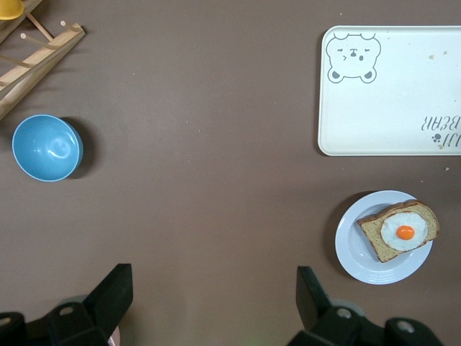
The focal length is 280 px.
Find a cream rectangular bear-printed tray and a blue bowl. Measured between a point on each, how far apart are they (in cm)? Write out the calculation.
Cream rectangular bear-printed tray: pixel (391, 78), depth ≈ 59.2 cm
Blue bowl: pixel (47, 144), depth ≈ 59.2 cm
Difference across the image ≈ 75.0 cm
Depth difference = 59.2 - 59.2 = 0.0 cm
Total distance = √(difference across the image² + depth difference²) = √(75.0² + 0.0²) = 75.0 cm
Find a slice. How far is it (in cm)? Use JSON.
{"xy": [370, 223], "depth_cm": 59.0}
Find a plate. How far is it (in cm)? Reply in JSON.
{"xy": [357, 257], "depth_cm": 63.6}
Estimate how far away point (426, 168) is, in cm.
62.7
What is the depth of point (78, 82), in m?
0.58
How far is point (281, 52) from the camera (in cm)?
58.3
